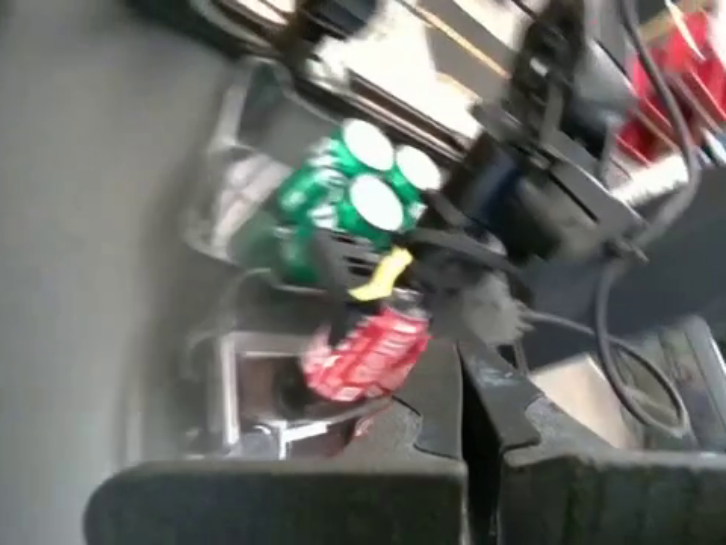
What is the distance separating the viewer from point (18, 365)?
13.19 inches

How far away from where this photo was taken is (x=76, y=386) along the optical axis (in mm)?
350

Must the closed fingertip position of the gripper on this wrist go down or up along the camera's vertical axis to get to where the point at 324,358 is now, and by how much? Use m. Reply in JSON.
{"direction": "down", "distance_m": 0.050}

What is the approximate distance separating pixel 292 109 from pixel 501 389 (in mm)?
598

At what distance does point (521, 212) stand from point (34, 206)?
0.354 metres

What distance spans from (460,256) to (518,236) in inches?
1.65

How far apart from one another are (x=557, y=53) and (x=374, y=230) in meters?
0.208

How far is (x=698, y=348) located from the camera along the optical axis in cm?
274.1

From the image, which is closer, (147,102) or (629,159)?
(147,102)

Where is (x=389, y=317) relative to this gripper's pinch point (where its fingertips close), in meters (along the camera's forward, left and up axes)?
(0.248, -0.001, -0.014)

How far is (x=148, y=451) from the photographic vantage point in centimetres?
36.2

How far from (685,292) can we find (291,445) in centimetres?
141.1

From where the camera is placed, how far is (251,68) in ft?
1.974

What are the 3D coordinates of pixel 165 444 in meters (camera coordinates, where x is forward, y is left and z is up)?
(0.370, 0.145, -0.127)

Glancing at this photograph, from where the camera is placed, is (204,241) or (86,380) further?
(204,241)

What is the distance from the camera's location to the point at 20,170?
0.386m

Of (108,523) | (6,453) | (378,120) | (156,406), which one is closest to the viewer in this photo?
(108,523)

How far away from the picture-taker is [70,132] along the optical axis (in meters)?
0.423

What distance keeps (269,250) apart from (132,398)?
19.2 cm

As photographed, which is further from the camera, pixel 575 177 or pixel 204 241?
pixel 204 241

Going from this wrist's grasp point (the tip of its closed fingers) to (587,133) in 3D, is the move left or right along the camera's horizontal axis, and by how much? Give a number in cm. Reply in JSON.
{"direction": "right", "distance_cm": 12.0}

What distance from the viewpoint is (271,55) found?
0.617 m

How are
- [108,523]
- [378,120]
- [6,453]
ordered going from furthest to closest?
[378,120]
[6,453]
[108,523]

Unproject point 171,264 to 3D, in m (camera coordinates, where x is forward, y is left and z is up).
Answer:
(0.433, 0.164, 0.007)

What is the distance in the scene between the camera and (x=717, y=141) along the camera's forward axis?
9.153 feet

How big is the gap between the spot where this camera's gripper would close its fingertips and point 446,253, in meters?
0.223

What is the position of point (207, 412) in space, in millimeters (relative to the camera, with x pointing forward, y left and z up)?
(397, 122, -111)
